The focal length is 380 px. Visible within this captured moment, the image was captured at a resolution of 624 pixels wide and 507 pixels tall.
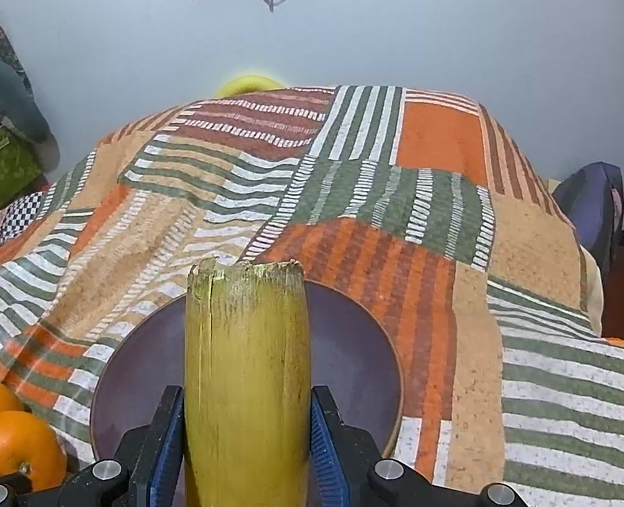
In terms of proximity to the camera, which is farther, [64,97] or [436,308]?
[64,97]

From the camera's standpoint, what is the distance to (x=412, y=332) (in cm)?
25.7

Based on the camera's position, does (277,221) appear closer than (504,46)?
Yes

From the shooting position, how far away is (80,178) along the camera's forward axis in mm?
479

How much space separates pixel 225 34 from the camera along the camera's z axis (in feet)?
3.502

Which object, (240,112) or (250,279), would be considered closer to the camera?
(250,279)

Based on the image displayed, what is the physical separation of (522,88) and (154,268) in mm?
1270

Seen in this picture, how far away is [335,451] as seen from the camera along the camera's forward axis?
0.081 metres

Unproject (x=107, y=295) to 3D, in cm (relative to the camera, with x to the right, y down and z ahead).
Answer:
(-18.3, 3.5, 30.8)

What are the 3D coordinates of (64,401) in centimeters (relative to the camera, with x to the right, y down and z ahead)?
(-17.1, 10.1, 21.1)

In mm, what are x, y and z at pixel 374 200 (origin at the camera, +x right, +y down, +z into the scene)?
(61, -52, 368)

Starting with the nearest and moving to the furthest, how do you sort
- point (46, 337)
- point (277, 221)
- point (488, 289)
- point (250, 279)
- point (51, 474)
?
point (250, 279), point (51, 474), point (46, 337), point (488, 289), point (277, 221)

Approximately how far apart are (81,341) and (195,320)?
0.233 metres

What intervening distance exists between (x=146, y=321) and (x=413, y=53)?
1146 millimetres

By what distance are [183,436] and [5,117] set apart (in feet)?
5.289

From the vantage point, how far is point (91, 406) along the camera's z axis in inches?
7.88

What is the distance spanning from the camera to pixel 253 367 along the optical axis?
3.67 inches

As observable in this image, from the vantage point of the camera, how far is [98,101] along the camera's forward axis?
120.5 centimetres

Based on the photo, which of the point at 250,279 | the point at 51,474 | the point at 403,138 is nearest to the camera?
the point at 250,279

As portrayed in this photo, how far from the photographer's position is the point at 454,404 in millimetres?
206

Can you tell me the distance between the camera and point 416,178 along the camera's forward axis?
388 mm

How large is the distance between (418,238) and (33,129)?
4.958 feet

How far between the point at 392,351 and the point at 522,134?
127.4 cm
